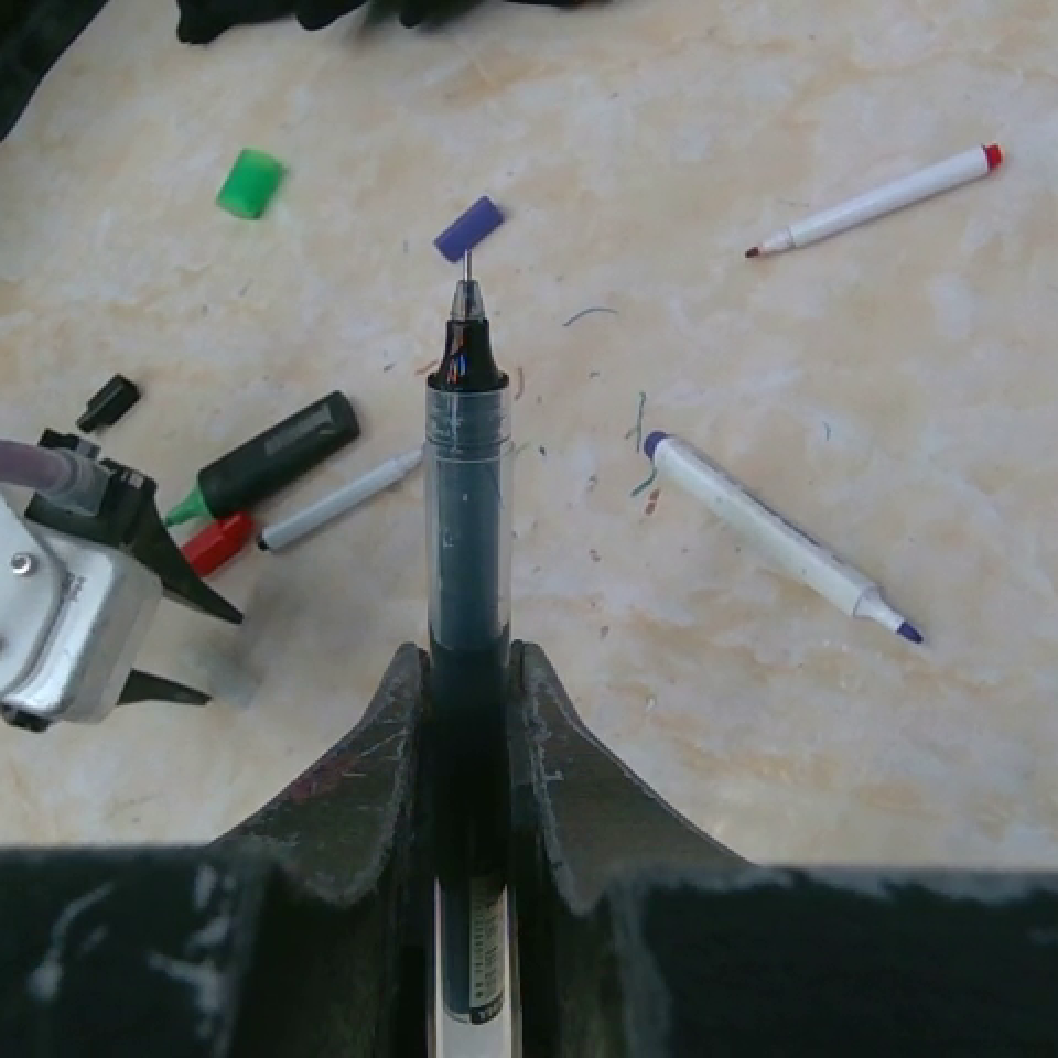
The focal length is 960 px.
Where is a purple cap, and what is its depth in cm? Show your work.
Position in the image: (477, 221)
Edges: (441, 254), (494, 208)
Size in the image = √((494 - 441)² + (254 - 208)²) = 70 px
Actual size ≈ 3.0 cm
Distance = focal length · actual size / size in the image = 960 · 3.0 / 70 = 41.1 cm
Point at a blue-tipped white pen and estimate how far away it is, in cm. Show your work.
Position in the image: (807, 560)
Edges: (645, 438), (920, 642)
Size in the image = √((920 - 645)² + (642 - 438)²) = 342 px
Actual size ≈ 11.2 cm
Distance = focal length · actual size / size in the image = 960 · 11.2 / 342 = 31.4 cm
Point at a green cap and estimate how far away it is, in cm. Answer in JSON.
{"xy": [256, 175], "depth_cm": 47.6}
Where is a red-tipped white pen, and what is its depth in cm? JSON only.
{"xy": [957, 170], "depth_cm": 32.3}
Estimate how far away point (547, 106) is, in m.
0.42
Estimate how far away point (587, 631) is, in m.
0.33
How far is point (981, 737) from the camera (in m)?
0.27
